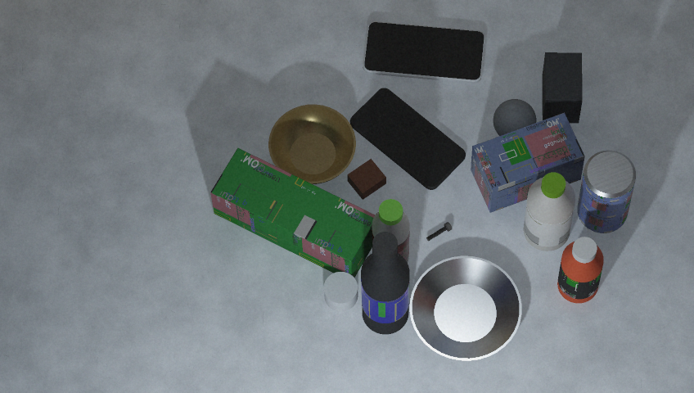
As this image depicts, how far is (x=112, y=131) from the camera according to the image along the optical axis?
3.226 meters

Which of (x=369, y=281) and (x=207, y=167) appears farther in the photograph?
(x=207, y=167)

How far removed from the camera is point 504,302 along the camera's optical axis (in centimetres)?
310.8

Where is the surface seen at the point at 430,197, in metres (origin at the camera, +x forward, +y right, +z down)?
(3.180, 0.110, 0.002)

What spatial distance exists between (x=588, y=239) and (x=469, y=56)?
1.183ft

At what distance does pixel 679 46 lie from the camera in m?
3.263

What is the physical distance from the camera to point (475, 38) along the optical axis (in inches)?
128.48

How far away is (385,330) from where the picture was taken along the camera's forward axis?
309.0cm

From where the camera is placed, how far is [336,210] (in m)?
3.097

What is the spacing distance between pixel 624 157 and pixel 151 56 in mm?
660

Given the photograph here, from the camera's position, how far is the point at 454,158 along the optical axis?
3193 mm

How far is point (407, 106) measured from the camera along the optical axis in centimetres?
322.5

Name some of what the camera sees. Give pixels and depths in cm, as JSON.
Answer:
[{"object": "phone", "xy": [407, 138], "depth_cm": 320.6}, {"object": "bottle", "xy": [580, 270], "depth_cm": 303.2}]

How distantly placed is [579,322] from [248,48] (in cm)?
58.5

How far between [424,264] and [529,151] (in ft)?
0.652

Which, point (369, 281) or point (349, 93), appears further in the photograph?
point (349, 93)

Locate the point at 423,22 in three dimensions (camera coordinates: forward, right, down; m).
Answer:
(3.284, 0.103, -0.235)
